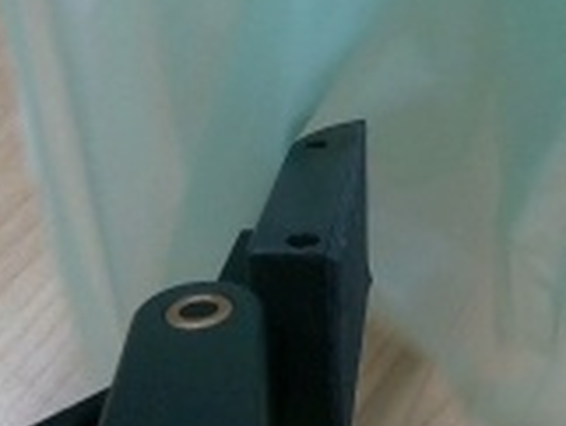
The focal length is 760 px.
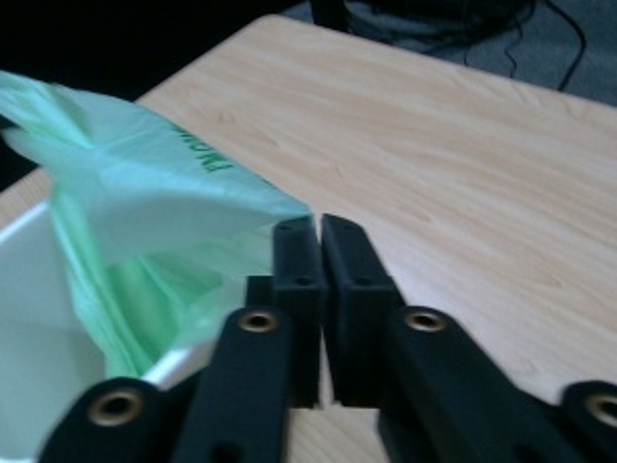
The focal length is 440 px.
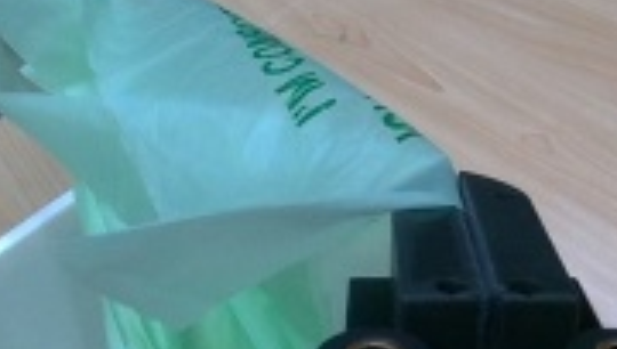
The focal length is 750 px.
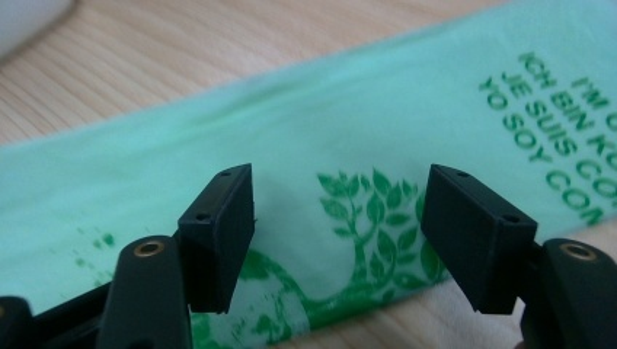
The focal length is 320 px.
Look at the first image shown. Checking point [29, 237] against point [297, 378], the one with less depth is point [297, 378].
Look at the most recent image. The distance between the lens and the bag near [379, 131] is thirteen centimetres.
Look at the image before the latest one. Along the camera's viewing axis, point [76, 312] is twenty-four centimetres out.
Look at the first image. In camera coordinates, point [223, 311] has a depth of seven centimetres.
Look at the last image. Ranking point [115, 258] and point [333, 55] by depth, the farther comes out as point [333, 55].
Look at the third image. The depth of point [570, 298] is seven centimetres.
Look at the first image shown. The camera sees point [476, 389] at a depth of nineteen centimetres.
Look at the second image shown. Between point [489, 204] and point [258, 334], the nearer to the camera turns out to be point [258, 334].
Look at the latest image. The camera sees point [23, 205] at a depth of twelve centimetres.
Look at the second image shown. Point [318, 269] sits nine centimetres from the camera.
